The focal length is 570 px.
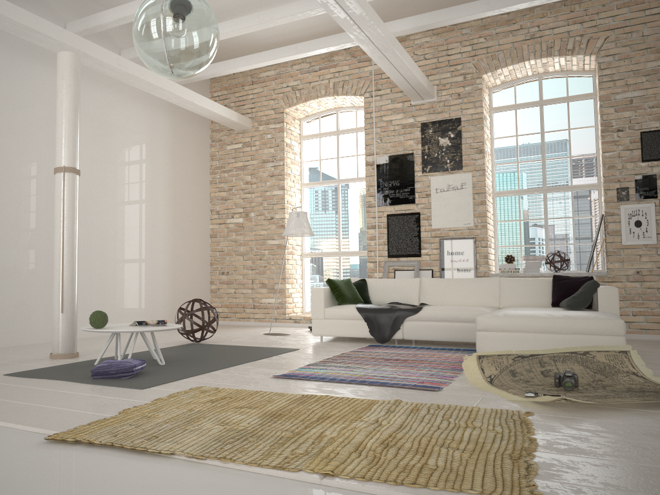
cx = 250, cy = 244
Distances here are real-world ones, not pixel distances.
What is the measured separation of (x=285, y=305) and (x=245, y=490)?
7691 mm

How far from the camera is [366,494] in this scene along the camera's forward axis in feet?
6.69

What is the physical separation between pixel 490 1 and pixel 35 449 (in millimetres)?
7202

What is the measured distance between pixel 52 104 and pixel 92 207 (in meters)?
1.47

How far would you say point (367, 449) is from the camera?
2.49 metres

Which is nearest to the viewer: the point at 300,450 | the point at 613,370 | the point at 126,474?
the point at 126,474

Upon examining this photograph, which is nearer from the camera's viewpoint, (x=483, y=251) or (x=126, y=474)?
(x=126, y=474)

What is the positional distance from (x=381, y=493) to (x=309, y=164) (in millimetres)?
8739

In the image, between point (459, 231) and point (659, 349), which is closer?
point (659, 349)

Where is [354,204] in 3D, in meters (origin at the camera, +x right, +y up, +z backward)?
(1.80, 0.69, -9.95)

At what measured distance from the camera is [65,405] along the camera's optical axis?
11.4 ft

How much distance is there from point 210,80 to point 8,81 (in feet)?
14.9

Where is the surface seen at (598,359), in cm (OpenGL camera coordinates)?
(258, -85, -426)

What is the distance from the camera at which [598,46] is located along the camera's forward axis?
7622 millimetres

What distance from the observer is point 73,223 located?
19.0 feet

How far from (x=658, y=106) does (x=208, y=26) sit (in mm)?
6774

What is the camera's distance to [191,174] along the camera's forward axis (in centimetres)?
1018

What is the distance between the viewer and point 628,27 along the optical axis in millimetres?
7466

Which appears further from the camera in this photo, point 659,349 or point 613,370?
point 659,349

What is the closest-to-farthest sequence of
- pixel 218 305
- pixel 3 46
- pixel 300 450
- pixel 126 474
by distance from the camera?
pixel 126 474 → pixel 300 450 → pixel 3 46 → pixel 218 305

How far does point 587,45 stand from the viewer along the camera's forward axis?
7.69 metres

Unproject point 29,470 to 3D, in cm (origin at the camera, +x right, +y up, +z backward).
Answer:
(-90, -91, -232)

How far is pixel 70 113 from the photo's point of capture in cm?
584
